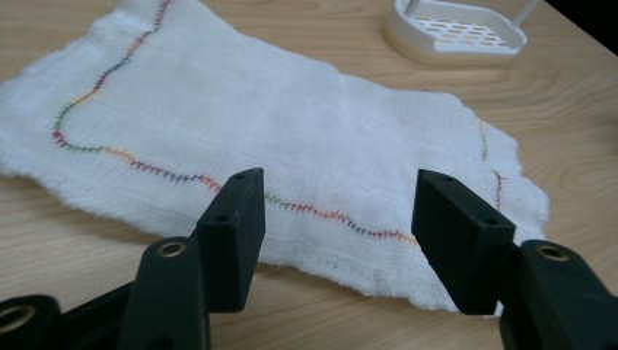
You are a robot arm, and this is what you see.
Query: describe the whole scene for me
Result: A white cloth with multicolored zigzag stitching near its edges lies spread out on a light wood-grain surface. Two black gripper fingers reach in from the bottom of the frame, in front of the cloth. A white plastic item with a slotted base sits behind it.
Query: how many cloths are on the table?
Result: There is one cloth.
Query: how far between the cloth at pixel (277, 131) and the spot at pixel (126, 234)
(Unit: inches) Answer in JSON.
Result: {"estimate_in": 3.3}
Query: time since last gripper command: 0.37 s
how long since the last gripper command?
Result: 0.37 s
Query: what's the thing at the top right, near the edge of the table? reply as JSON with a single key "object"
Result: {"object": "white plastic rack or tray with a slotted base"}
